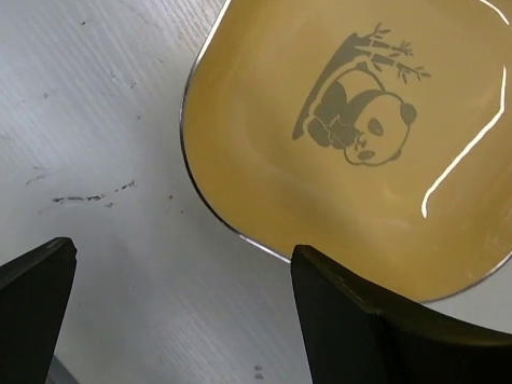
Along the gripper's pointing direction, the yellow-tan plate @ 361,121 lies ahead of the fingertips by 6 cm.
With respect to the fingers, the yellow-tan plate @ 361,121 is located on the right.
